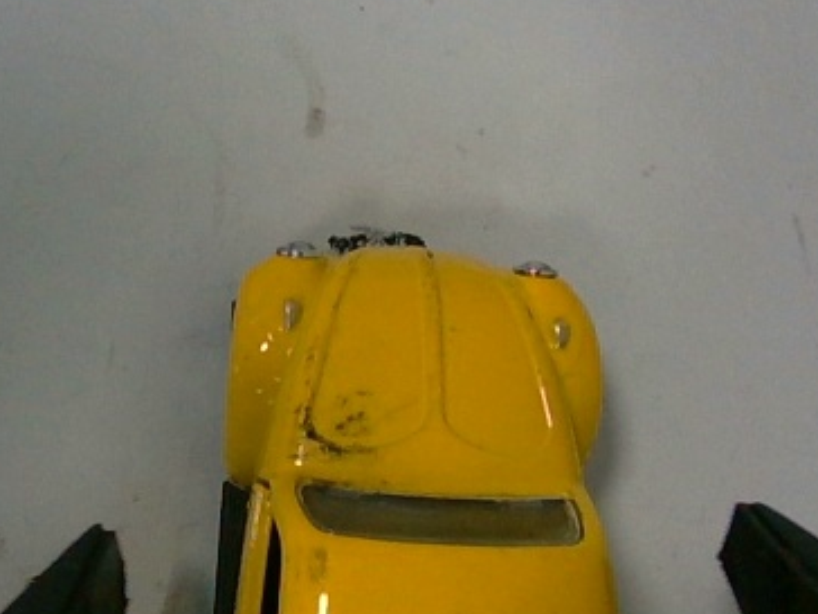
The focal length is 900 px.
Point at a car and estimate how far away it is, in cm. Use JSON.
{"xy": [414, 572], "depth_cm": 9.3}
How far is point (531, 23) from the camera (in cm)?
16.3
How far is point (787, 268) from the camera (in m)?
0.155
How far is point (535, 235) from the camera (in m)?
0.150
